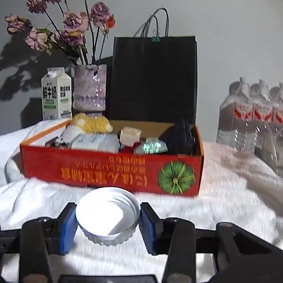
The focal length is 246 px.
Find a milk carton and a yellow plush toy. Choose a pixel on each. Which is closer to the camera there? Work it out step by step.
Milk carton: pixel (57, 95), depth ≈ 71.8 cm
Yellow plush toy: pixel (89, 122), depth ≈ 55.1 cm
Depths: 55.1 < 71.8
Closer: yellow plush toy
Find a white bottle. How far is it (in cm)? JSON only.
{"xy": [96, 141], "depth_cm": 45.6}
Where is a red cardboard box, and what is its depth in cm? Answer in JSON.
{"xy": [110, 173], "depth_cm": 39.0}
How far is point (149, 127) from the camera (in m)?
0.574
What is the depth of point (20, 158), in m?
0.501
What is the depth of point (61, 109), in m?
0.742
